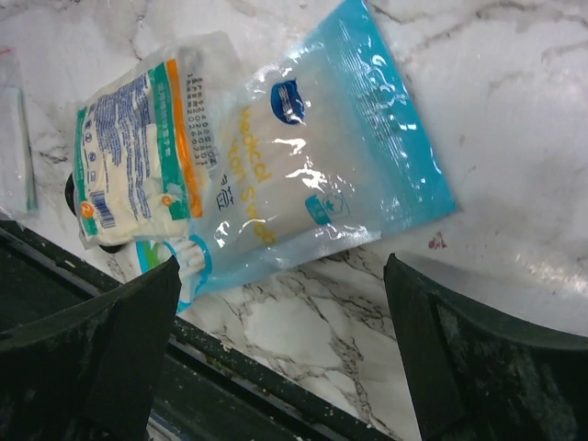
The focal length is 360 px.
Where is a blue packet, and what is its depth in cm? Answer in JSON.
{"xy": [327, 169], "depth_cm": 15.3}
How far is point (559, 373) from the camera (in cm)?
5.1
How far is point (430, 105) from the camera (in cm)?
14.3
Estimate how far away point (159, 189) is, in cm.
18.9
